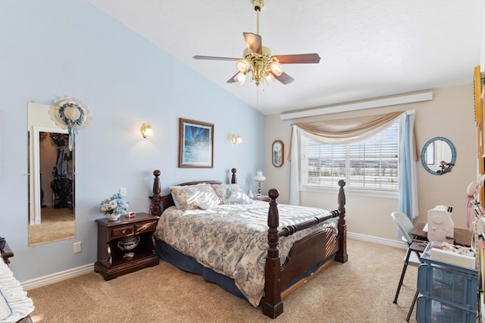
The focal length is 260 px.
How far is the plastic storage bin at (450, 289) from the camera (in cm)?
156.0
